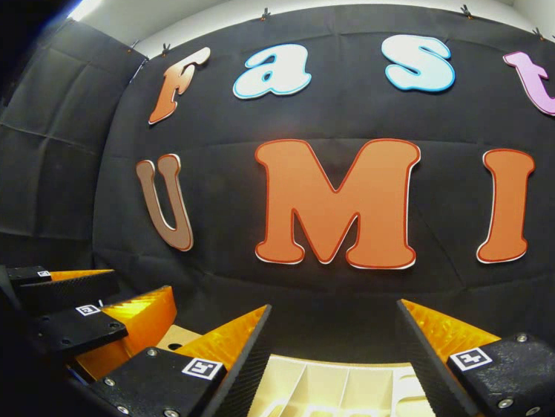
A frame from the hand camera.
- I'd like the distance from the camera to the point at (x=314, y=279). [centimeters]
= 47.9
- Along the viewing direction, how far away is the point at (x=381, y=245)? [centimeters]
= 41.0
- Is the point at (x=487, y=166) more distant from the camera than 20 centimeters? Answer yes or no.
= Yes
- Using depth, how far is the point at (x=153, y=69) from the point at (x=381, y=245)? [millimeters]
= 1014
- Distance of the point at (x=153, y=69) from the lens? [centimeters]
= 67.1
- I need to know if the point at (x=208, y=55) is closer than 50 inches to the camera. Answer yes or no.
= Yes
